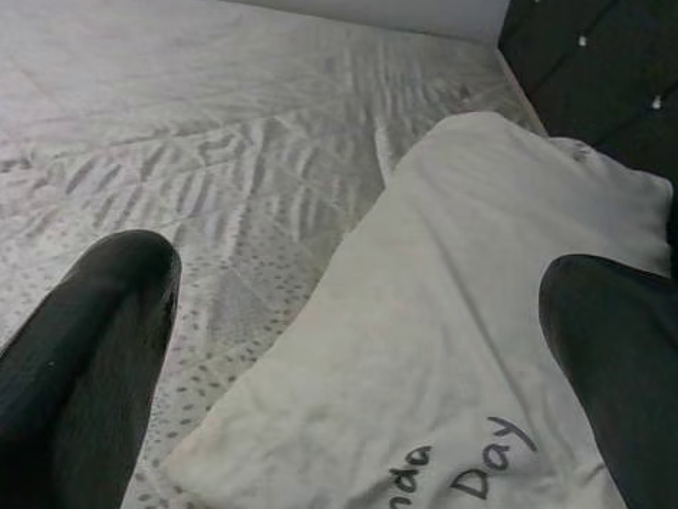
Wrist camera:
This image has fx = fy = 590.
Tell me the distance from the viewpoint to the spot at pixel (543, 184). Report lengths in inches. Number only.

23.6

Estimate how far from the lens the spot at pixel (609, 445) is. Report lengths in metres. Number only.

0.087

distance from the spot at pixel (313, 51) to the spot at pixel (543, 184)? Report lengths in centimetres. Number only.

74.4

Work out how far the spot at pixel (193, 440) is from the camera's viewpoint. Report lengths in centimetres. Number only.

42.8

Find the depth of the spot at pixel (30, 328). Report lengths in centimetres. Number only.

7.0

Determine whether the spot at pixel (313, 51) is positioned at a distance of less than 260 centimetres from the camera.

yep

